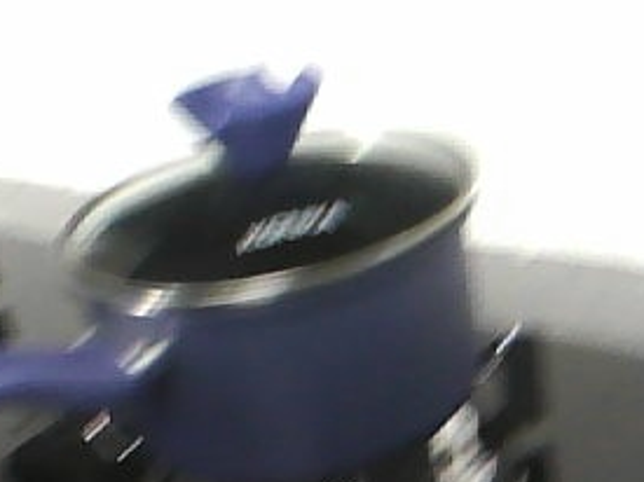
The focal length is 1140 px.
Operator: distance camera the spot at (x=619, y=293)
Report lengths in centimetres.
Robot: Roughly 64.1 centimetres from the viewpoint.
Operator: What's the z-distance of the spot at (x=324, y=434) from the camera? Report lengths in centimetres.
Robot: Depth: 41.7 centimetres.
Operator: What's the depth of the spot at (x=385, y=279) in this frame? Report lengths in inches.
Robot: The camera is 16.0 inches from the spot at (x=385, y=279).
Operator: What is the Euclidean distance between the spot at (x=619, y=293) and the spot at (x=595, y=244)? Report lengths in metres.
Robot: My estimate is 0.063 metres.
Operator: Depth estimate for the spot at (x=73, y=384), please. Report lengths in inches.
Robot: About 14.8 inches.
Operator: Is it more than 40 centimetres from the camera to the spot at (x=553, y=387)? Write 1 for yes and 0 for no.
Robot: 1
